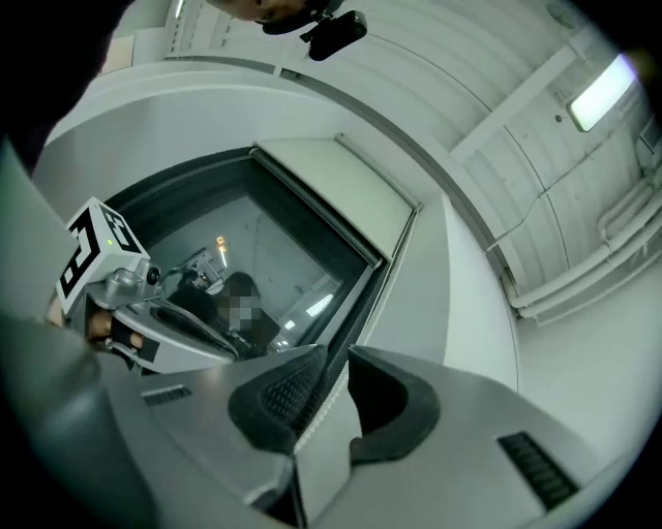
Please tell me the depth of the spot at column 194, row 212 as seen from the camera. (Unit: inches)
It's 13.4 inches away.
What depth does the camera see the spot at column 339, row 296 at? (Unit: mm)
The depth is 456 millimetres.
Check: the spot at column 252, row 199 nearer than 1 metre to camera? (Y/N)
Y
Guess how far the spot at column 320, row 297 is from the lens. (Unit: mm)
The depth is 428 millimetres.
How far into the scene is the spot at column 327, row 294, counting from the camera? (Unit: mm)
It's roughly 441 millimetres from the lens.
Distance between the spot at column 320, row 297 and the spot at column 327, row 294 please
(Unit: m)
My estimate is 0.024 metres.
